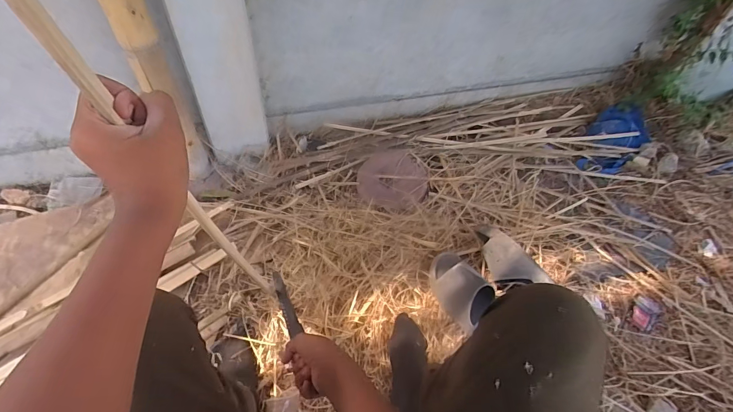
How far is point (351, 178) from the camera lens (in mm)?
1113

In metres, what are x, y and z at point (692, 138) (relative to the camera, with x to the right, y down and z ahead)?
(1.150, -0.237, 1.266)

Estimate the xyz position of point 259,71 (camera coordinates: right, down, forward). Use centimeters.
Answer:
(-31.6, -39.6, 106.1)

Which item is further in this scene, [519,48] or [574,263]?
[519,48]

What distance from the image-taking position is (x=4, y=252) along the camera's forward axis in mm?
972

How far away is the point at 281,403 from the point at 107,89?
25.04 inches

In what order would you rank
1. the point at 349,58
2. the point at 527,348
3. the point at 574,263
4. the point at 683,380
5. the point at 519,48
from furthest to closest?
the point at 519,48 → the point at 349,58 → the point at 574,263 → the point at 683,380 → the point at 527,348

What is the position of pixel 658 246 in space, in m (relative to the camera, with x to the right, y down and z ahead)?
(0.832, 0.115, 1.024)

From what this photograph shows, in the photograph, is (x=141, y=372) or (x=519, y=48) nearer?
(x=141, y=372)

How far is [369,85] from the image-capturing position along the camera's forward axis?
1.201 m

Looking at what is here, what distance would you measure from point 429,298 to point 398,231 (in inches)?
7.51

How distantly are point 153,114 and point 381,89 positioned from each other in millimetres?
1009

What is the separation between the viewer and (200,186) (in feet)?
3.732

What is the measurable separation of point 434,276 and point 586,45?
1027 mm

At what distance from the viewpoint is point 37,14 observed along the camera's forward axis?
213 mm

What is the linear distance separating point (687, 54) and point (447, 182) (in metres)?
0.992

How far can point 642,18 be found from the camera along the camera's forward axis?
1.202m

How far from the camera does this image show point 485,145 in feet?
4.013

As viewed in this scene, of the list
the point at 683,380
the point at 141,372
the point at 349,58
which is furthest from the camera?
the point at 349,58

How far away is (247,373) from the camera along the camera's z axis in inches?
30.45

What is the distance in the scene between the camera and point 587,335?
1.273 feet

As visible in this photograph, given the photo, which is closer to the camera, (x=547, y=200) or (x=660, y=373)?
(x=660, y=373)

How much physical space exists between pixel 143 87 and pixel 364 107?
66.0 cm
